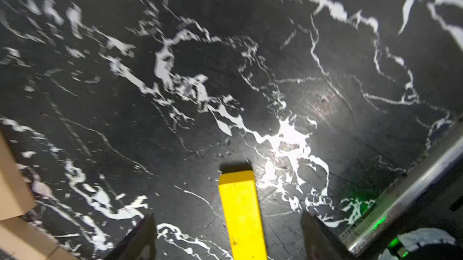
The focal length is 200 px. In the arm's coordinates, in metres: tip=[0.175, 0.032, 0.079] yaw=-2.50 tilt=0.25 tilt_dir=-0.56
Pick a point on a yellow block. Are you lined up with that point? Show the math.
Yellow block: at (237, 185)
Where the gripper would land: (241, 151)
Offset right in the image: about -0.003 m
Offset up in the image: about -0.020 m
Image right, in the arm's axes = (cos(yaw), sin(yaw)) = (cos(-2.50), sin(-2.50)) = (-0.801, -0.598)
Image up, in the arm's axes = (-sin(yaw), cos(yaw)) = (0.598, -0.801)
Move = offset right * image right + offset up * image up = -0.003 * (-0.801, -0.598) + (-0.020) * (0.598, -0.801) = (-0.010, 0.018) m
Goal = tip + move = (0.175, 0.032) + (-0.010, 0.018) = (0.165, 0.050) m
Distance to move = sqrt((-0.010)^2 + 0.018^2) = 0.021 m
Lined up (within 0.02 m)? 0.021 >= 0.02, so no
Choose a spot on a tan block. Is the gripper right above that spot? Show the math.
Tan block: at (2, 193)
Where the gripper would land: (241, 151)
Offset right in the image: about -0.222 m
Offset up in the image: about -0.041 m
Image right, in the arm's axes = (cos(yaw), sin(yaw)) = (cos(-2.50), sin(-2.50)) = (-0.801, -0.598)
Image up, in the arm's axes = (-sin(yaw), cos(yaw)) = (0.598, -0.801)
Move = offset right * image right + offset up * image up = -0.222 * (-0.801, -0.598) + (-0.041) * (0.598, -0.801) = (0.153, 0.166) m
Goal = tip + move = (0.175, 0.032) + (0.153, 0.166) = (0.328, 0.198) m
Distance to move = sqrt(0.153^2 + 0.166^2) = 0.226 m
Lined up (within 0.02 m)? 0.226 >= 0.02, so no
